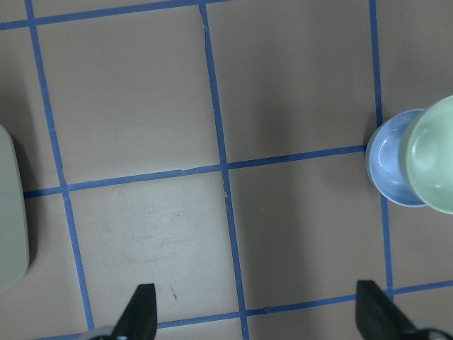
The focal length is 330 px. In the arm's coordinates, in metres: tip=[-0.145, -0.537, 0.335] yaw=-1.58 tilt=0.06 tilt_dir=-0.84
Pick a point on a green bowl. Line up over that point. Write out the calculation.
Green bowl: at (427, 143)
Spot straight below the gripper: (229, 192)
Error right in the image ≈ 0.280 m
Error up in the image ≈ 0.069 m
Image right, in the arm's axes = (cos(yaw), sin(yaw)) = (cos(-1.58), sin(-1.58)) = (-0.009, -1.000)
Image up, in the arm's axes = (-sin(yaw), cos(yaw)) = (1.000, -0.009)
Move = error right × image right + error up × image up = 0.280 × (-0.009, -1.000) + 0.069 × (1.000, -0.009) = (0.066, -0.281) m
New position = tip + move = (-0.145, -0.537) + (0.066, -0.281) = (-0.079, -0.818) m
Distance to move = √(0.066² + (-0.281)²) = 0.289 m
Lined up already (within 0.02 m)? 0.289 ≥ 0.02, so no
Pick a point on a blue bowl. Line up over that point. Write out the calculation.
Blue bowl: at (383, 148)
Spot straight below the gripper: (229, 192)
Error right in the image ≈ 0.225 m
Error up in the image ≈ 0.062 m
Image right, in the arm's axes = (cos(yaw), sin(yaw)) = (cos(-1.58), sin(-1.58)) = (-0.009, -1.000)
Image up, in the arm's axes = (-sin(yaw), cos(yaw)) = (1.000, -0.009)
Move = error right × image right + error up × image up = 0.225 × (-0.009, -1.000) + 0.062 × (1.000, -0.009) = (0.060, -0.226) m
New position = tip + move = (-0.145, -0.537) + (0.060, -0.226) = (-0.085, -0.763) m
Distance to move = √(0.060² + (-0.226)²) = 0.234 m
Lined up already (within 0.02 m)? 0.234 ≥ 0.02, so no
